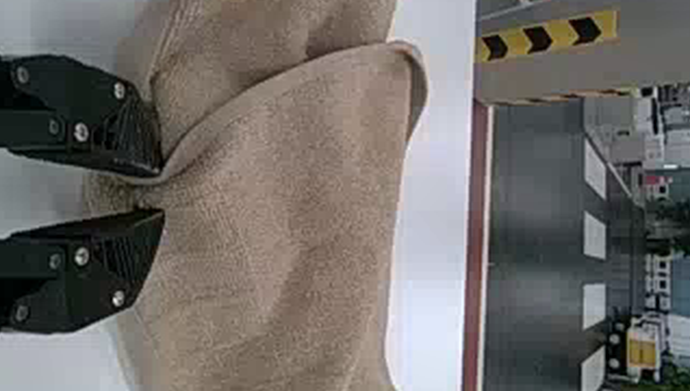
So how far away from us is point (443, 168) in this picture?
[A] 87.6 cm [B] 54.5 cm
[B] 54.5 cm
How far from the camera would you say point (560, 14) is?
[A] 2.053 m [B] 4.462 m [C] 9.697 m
[A] 2.053 m
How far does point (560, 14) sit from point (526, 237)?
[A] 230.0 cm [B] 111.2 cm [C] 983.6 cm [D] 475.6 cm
[A] 230.0 cm
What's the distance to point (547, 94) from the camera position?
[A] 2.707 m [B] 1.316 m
[A] 2.707 m
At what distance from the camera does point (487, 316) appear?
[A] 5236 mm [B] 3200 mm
[B] 3200 mm
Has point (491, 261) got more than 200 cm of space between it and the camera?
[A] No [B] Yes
[B] Yes
